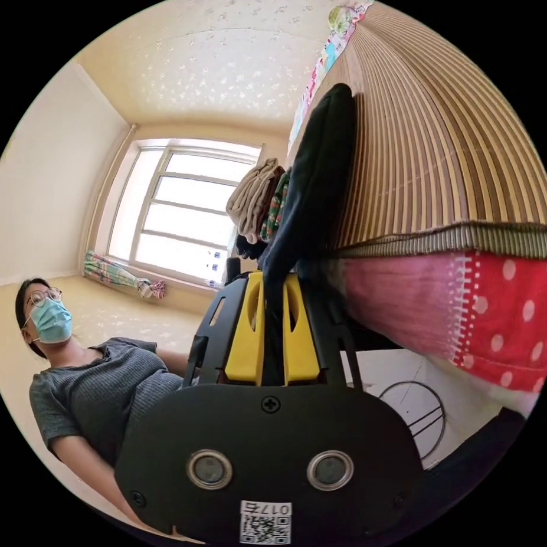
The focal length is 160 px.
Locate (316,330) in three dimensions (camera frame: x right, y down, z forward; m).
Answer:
(0.021, 0.027, 0.075)

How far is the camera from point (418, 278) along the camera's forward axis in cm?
6.8

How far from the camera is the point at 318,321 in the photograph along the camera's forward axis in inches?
3.13

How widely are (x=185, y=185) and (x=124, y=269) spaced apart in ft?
3.992

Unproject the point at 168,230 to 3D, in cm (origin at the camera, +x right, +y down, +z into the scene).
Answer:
(-122.0, -50.8, 167.1)

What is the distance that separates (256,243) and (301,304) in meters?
0.806

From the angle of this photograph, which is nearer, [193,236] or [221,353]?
[221,353]

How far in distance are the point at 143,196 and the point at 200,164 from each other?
0.865m

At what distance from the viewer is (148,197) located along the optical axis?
63.70 inches

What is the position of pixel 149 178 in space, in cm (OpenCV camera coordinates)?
(-162.8, -126.7, 161.7)

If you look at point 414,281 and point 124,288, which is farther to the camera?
point 124,288

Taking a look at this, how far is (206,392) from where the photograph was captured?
0.146 feet

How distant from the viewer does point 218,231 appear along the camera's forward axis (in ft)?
5.634

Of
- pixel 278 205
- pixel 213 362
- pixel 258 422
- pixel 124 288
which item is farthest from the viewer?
pixel 124 288

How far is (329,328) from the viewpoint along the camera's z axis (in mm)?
76

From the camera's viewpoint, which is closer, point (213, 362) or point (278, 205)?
point (213, 362)

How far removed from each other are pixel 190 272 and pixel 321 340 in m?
1.875

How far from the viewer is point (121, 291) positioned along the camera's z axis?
1.449m

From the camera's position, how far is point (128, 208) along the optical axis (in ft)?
5.246

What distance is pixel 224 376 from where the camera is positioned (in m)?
0.059

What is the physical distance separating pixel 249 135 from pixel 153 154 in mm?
1411

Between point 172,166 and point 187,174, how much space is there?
0.322 m

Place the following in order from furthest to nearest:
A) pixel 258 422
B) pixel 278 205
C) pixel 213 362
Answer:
pixel 278 205
pixel 213 362
pixel 258 422
